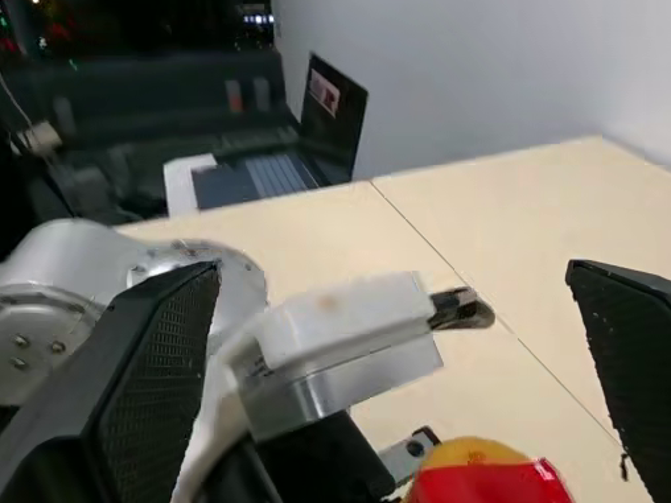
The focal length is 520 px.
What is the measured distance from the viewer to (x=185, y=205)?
38.97 inches

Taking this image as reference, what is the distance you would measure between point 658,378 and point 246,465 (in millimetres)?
105

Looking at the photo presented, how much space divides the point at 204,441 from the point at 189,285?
0.071m

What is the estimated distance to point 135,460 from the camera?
6.8 cm

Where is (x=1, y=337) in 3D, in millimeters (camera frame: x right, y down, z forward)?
(-121, 31, 194)

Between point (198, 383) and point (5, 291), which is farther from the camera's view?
point (5, 291)

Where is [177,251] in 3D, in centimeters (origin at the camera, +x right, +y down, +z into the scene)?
(-6.5, 0.0, 21.8)

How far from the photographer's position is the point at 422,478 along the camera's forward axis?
0.348 ft

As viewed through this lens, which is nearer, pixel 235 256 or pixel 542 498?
pixel 542 498

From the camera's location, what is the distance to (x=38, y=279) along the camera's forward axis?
7.38 inches

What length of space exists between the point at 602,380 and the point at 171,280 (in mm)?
77

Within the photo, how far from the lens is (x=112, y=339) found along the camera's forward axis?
7.0 cm

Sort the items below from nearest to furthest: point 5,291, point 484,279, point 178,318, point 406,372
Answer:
point 178,318
point 406,372
point 5,291
point 484,279

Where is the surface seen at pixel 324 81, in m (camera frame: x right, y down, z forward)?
(-0.021, -0.326, 0.996)

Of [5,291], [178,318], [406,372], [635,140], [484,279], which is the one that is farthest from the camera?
[635,140]

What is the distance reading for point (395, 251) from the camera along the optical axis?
567 mm

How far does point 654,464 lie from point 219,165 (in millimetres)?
1098

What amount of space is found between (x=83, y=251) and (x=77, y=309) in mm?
25

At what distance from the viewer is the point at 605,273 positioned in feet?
0.302

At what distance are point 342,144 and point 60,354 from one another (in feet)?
2.581

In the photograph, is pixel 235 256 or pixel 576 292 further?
pixel 235 256

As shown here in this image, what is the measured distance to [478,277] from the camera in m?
0.517

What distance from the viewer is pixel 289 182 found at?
1.048 meters
